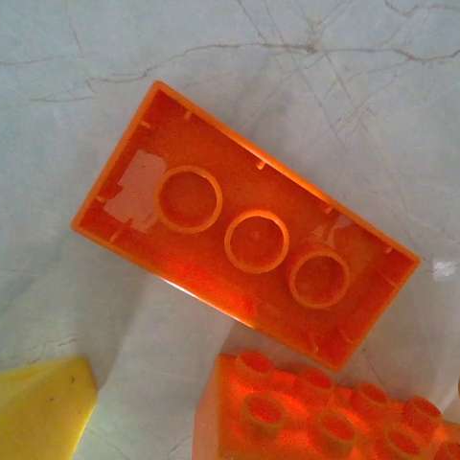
- What direction should the gripper shift laterally to get closer to the studs-up orange brick located at x=324, y=415?
- Right.
- To bring the flipped orange brick located at x=248, y=241 to the studs-up orange brick located at x=324, y=415, is the motion to the right or to the left in the image?
- Right.
- The studs-up orange brick located at x=324, y=415 stays where it is. Does the flipped orange brick located at x=248, y=241 need to move up or down in the image to get there?
- Down.
